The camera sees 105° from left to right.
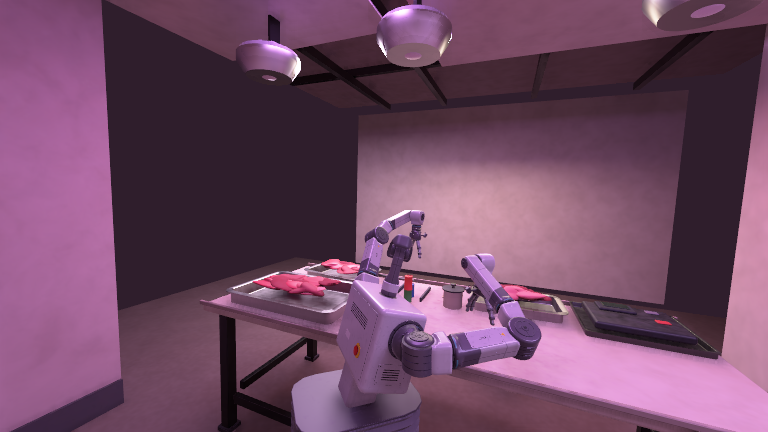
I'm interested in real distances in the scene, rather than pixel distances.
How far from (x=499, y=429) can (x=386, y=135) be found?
504.0cm

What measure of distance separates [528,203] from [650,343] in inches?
151.68

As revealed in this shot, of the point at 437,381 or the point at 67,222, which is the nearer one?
the point at 67,222

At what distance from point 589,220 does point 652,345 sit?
3843 mm

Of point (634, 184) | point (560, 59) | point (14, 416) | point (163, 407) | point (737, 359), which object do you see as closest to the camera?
point (14, 416)

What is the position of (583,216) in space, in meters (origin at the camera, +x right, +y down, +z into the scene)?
(3.189, 0.008, 4.746)

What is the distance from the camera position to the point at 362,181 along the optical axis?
20.428 feet

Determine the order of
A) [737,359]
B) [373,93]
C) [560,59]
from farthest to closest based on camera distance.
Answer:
[373,93]
[560,59]
[737,359]

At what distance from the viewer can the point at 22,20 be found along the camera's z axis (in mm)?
1613

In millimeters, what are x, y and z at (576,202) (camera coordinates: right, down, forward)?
(3092, -217, 4770)

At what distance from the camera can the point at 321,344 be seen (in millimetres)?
3022

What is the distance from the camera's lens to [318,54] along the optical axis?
296.3 centimetres

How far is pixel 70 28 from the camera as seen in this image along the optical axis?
1787 millimetres

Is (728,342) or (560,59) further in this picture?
(560,59)

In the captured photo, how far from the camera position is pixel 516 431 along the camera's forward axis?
1990 mm

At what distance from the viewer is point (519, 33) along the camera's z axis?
2221 millimetres

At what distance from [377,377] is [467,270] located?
55.3 cm

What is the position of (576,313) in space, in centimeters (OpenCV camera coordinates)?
(114.9, 58.2, 177.3)

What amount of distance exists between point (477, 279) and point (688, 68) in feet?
13.869

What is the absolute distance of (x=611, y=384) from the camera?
117.0 centimetres

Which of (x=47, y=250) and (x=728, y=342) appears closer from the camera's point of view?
(x=47, y=250)

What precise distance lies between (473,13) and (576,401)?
2.229m

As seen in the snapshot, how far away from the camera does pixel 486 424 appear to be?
6.700 ft
